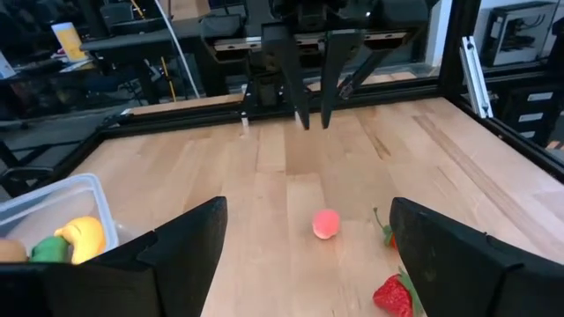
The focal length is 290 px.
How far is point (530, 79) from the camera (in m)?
0.558
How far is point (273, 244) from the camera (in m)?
0.313
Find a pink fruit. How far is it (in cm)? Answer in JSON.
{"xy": [326, 218], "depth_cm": 30.5}
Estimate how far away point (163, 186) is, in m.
0.432
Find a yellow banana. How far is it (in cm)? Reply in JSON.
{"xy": [81, 232], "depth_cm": 30.0}
